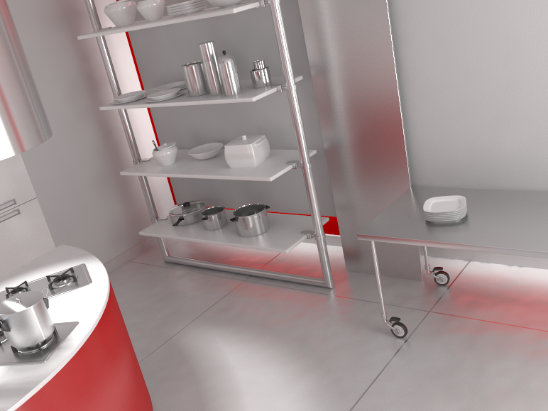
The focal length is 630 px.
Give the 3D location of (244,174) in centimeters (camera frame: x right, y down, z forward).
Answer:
(-19, -20, 412)

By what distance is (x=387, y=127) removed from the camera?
3902 mm

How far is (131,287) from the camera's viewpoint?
5.08 m

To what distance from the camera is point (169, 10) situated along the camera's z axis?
4.12 meters

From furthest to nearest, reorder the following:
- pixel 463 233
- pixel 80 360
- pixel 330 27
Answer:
1. pixel 330 27
2. pixel 463 233
3. pixel 80 360

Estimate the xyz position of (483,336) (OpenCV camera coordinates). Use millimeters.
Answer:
(1179, 738, 3495)

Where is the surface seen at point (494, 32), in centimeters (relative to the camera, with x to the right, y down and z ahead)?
(117, -92, 337)

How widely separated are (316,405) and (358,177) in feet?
5.21

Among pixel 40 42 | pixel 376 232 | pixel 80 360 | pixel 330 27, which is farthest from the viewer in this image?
pixel 40 42

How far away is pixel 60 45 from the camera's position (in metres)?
5.01

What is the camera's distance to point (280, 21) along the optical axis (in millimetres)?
3753

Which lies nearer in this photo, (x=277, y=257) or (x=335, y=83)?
(x=335, y=83)

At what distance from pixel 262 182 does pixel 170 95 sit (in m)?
0.96

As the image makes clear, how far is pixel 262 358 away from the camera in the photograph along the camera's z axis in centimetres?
374

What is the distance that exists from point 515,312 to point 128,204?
3.40 meters

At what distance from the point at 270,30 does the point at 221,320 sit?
1975mm

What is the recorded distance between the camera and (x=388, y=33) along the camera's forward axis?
3657 millimetres

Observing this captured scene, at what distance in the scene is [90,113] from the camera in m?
5.25

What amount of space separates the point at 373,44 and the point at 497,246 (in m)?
1.45

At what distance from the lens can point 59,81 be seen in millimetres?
5016

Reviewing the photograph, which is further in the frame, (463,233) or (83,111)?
(83,111)

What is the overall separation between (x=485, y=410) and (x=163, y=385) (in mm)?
1821

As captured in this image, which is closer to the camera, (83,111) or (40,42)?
(40,42)
